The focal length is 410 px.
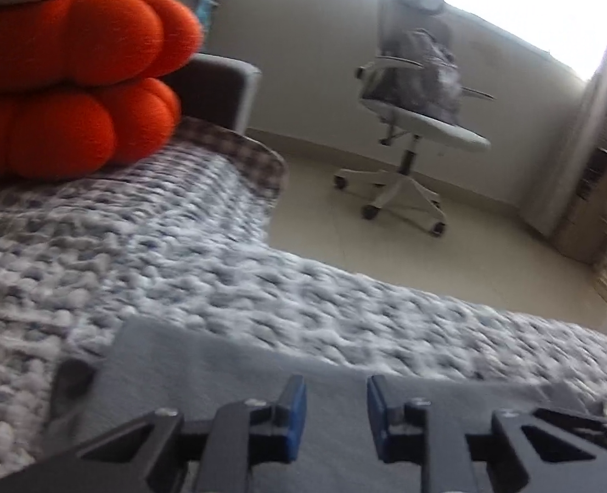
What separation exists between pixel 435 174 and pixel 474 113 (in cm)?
43.8

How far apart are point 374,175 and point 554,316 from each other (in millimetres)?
1017

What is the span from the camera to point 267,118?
2160 mm

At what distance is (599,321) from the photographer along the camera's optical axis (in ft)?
4.810

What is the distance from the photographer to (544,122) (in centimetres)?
213.5

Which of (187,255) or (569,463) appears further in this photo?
(187,255)

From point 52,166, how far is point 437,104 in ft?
4.947

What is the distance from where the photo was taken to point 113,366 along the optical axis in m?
0.167

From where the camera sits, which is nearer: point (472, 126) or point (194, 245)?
point (194, 245)

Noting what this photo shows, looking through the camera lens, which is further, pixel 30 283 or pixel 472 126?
pixel 472 126

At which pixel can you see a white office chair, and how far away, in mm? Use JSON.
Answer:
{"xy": [416, 110], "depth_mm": 1572}

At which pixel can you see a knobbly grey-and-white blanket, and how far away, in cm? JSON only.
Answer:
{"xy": [65, 253], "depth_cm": 30.3}

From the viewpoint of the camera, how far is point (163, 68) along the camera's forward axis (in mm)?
496

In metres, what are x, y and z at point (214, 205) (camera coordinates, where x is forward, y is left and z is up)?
(0.515, 0.113, 0.052)

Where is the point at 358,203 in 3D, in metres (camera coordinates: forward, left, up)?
(1.798, -0.238, 0.189)

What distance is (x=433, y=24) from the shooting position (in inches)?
68.08

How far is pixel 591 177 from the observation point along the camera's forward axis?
1.992m

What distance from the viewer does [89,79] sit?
0.406 meters

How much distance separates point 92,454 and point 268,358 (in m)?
0.144
